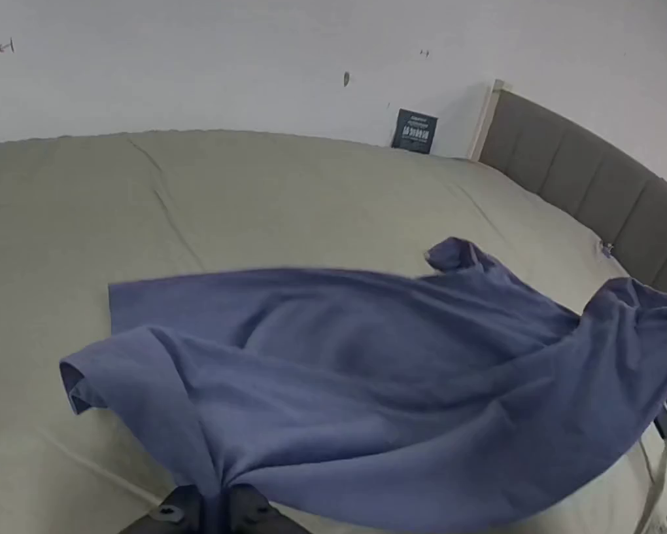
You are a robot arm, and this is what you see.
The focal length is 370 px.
### Of the surface at column 50, row 453 and the surface at column 444, row 362, which sits deeper in the scene?
Of the surface at column 50, row 453 and the surface at column 444, row 362, the camera is farther from the surface at column 444, row 362.

### Which one is more in the foreground, the surface at column 18, row 267 or the surface at column 247, row 228?
The nearer to the camera, of the surface at column 18, row 267 and the surface at column 247, row 228, is the surface at column 18, row 267.

### At what distance from the camera does the surface at column 78, row 521 appear?
The image puts the surface at column 78, row 521 at a depth of 156 mm.

### Depth of the surface at column 400, row 203 minus depth of the surface at column 172, row 261?
The range offset of the surface at column 400, row 203 beyond the surface at column 172, row 261 is 344 mm.

### Please estimate how far the surface at column 78, row 521 lies from the surface at column 444, row 362.
Measured point to point, the surface at column 78, row 521 and the surface at column 444, row 362 are 327 mm apart.

